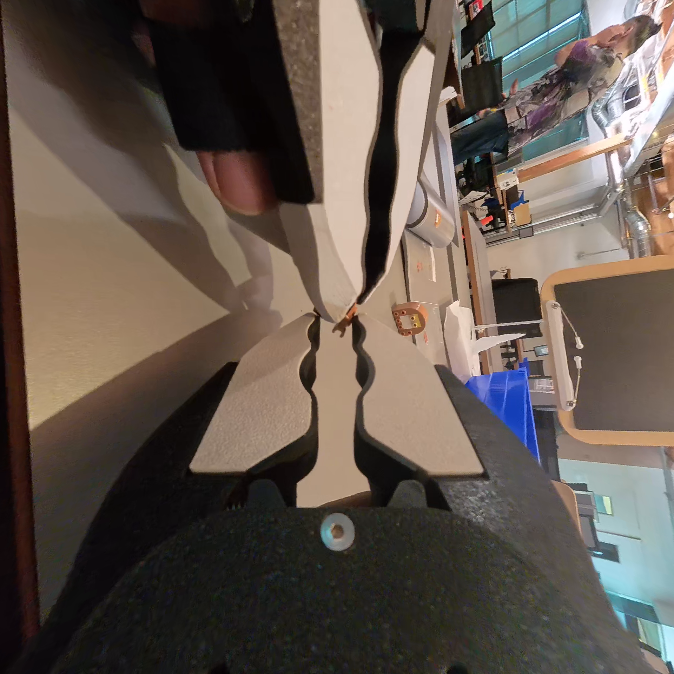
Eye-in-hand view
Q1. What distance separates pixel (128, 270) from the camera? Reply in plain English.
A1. The depth is 10.7 cm.

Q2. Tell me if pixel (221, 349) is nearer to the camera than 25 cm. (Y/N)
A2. Y

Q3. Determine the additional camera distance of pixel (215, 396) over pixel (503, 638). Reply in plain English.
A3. Roughly 4.2 cm farther from the camera.

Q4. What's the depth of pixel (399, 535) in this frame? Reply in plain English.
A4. It's about 4.9 cm away.

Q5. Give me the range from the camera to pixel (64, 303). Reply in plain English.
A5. It's 9.1 cm away.

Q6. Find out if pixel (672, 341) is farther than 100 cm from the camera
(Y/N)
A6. N

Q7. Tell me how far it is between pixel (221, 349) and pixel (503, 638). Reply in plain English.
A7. Best guess: 12.8 cm.

